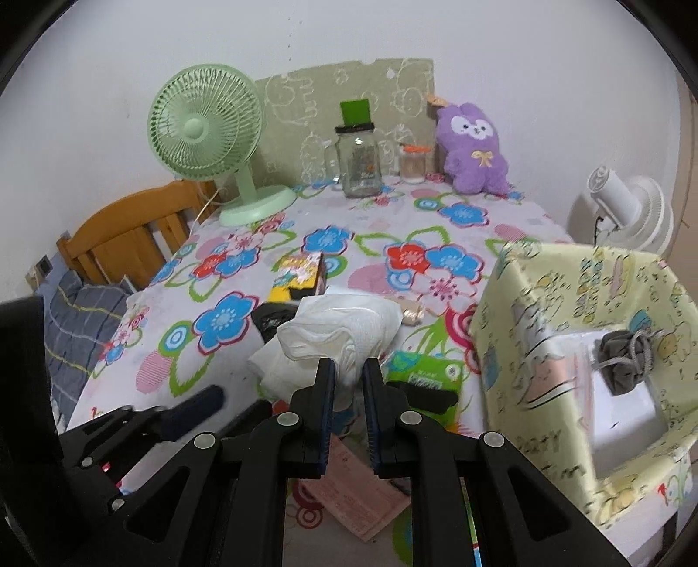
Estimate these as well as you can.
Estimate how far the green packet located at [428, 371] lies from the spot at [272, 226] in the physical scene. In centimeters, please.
37

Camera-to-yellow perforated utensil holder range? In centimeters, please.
yellow perforated utensil holder not found

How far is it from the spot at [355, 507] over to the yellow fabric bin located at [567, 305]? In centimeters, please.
20

